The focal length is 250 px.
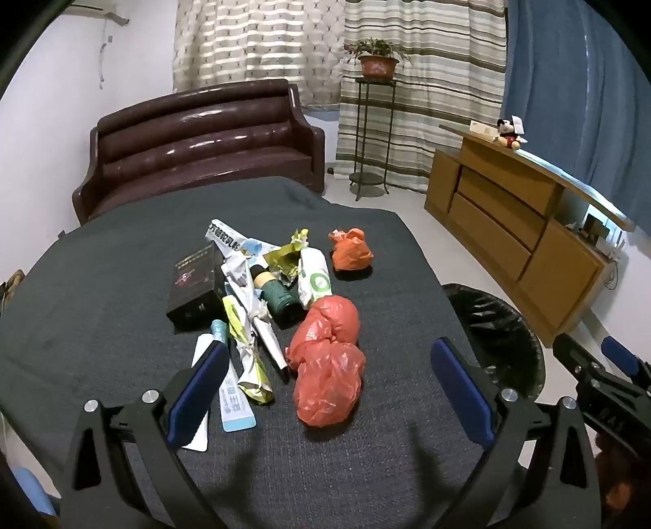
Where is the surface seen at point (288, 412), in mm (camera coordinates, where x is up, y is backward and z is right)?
(-93, -146, -27)

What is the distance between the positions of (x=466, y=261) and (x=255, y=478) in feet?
4.56

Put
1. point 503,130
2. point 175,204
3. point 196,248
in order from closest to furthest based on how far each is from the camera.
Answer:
point 196,248, point 175,204, point 503,130

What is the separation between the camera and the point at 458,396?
3.00 inches

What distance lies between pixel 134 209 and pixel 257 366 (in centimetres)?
48.9

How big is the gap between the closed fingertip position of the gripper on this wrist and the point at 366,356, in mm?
64

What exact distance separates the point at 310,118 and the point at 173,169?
1219 mm

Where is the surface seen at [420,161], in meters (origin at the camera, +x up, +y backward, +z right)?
(0.903, -1.772, 0.733)

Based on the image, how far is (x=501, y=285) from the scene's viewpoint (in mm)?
1054

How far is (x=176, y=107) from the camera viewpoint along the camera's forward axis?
1.33 metres

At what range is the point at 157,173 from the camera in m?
1.39

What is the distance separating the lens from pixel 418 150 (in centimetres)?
172.1

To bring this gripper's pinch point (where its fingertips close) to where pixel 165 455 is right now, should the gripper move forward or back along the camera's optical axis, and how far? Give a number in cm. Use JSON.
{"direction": "back", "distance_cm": 9.1}

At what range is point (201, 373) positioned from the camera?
8.2cm

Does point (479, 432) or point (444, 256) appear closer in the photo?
point (479, 432)

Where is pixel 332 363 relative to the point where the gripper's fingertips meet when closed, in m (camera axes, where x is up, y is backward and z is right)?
(-0.016, -0.005, 0.002)

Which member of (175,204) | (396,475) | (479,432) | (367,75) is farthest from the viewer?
(367,75)

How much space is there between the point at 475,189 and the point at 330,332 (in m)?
1.35

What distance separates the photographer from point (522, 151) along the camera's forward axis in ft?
3.00

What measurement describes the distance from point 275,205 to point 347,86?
1897 millimetres

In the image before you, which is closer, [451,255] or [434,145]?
[451,255]

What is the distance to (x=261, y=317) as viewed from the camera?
0.18 meters

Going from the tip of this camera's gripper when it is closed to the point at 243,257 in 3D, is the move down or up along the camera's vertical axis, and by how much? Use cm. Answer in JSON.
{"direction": "up", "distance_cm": 4.8}

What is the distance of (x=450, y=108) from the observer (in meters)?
1.37

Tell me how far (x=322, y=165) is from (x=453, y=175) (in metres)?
0.89

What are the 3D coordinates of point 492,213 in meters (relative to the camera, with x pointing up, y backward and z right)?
(0.302, -1.042, 0.825)

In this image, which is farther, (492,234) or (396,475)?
(492,234)
